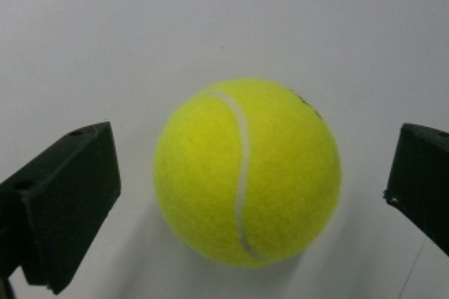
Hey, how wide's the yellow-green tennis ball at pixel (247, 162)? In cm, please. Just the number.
5.7
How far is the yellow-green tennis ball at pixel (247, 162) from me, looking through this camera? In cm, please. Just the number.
8.1
